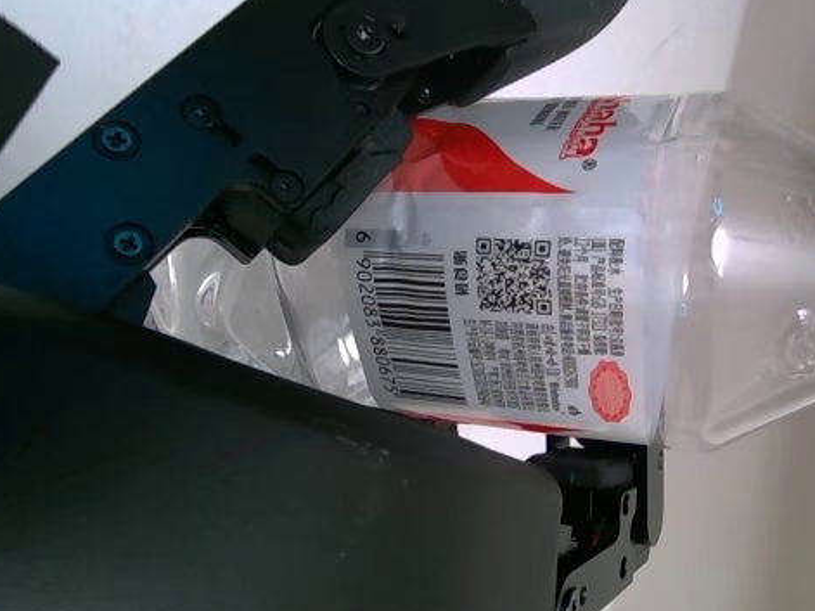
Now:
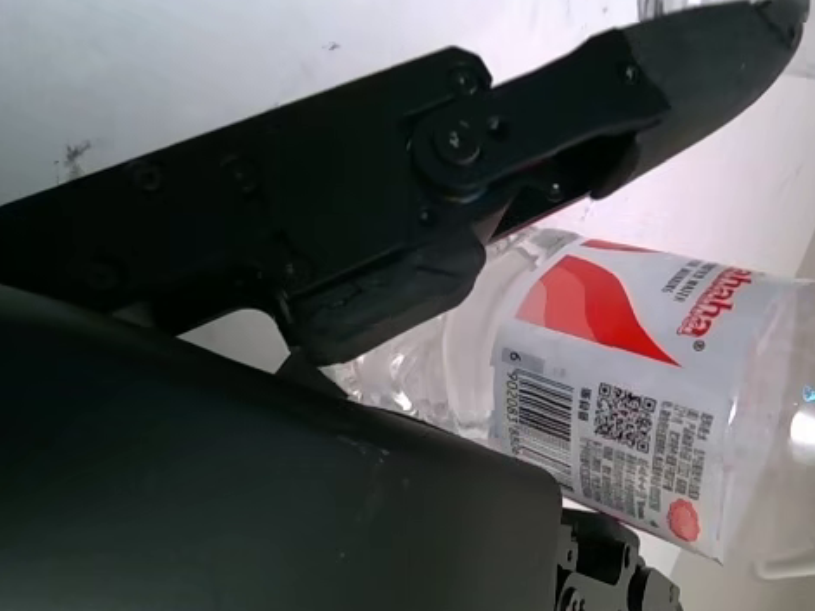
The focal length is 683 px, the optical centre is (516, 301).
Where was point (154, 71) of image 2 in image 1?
out of view
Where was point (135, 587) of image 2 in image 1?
on the gripper
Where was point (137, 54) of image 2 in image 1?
out of view
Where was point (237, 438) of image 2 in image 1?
on the gripper
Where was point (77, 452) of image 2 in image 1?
on the gripper
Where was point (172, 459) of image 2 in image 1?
on the gripper
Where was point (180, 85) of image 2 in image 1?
out of view
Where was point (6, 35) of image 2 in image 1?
out of view
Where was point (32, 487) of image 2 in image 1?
on the gripper
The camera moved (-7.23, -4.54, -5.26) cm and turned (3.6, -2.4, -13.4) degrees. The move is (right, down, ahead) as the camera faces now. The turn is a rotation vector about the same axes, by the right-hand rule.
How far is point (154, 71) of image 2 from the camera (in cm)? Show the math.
Match in image 1: out of view, so can't triangulate
Depth by eye ≈ 13.4 cm
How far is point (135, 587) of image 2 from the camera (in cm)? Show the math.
Match in image 1: it moves with the camera, so can't triangulate
Depth by eye ≈ 5.2 cm
